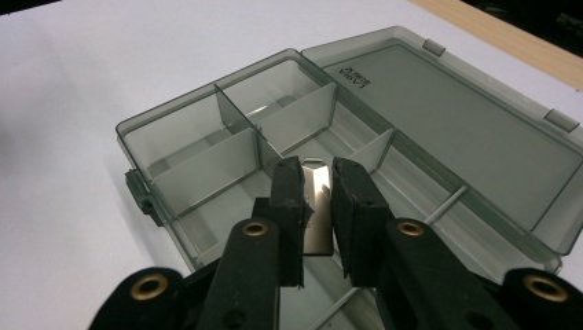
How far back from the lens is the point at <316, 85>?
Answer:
0.213 m
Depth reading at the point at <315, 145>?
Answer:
0.217 m
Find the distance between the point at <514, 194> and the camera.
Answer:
0.194 m
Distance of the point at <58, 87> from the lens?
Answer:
0.248 m
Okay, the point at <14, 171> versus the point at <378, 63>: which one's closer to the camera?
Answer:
The point at <14, 171>
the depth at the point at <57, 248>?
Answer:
0.171 m
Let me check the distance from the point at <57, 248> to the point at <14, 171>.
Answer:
0.074 m
